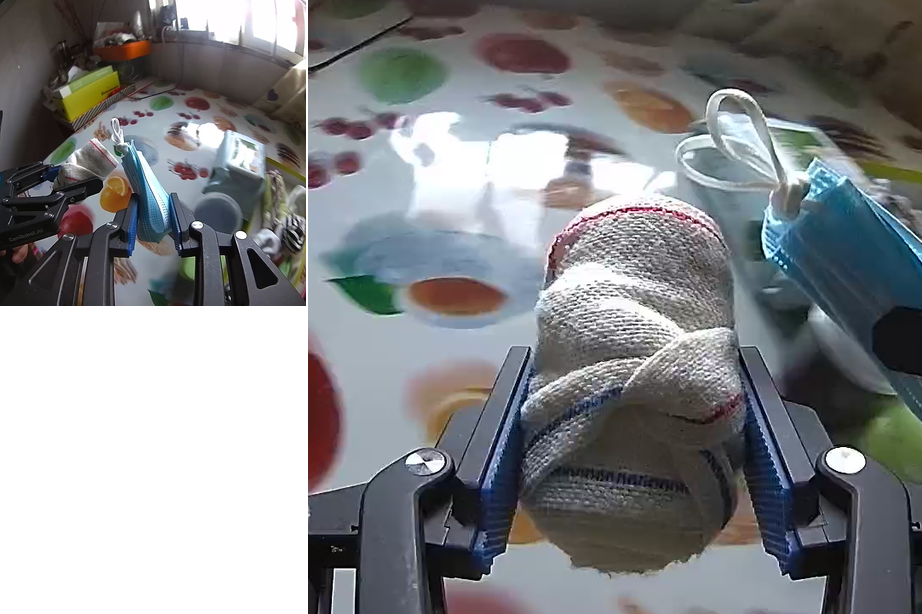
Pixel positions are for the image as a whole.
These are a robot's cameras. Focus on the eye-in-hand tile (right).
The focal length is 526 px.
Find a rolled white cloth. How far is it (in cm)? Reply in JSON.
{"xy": [640, 303], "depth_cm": 10.2}
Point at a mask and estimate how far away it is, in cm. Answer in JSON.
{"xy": [852, 271], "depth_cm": 13.5}
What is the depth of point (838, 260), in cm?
13.5
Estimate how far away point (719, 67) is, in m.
0.564
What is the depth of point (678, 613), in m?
0.167
